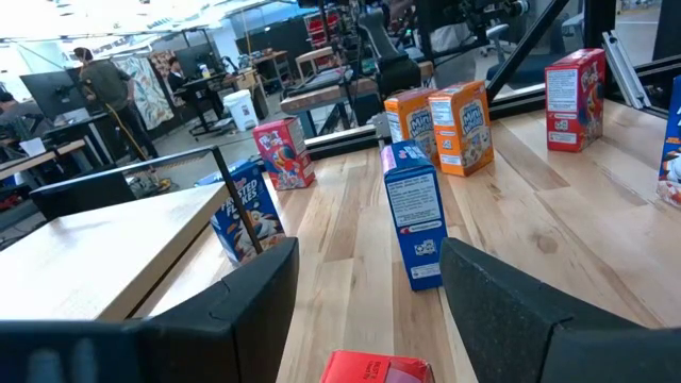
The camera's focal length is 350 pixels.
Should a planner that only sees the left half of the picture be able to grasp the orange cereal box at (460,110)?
No.
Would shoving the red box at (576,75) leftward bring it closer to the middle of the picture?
Yes.
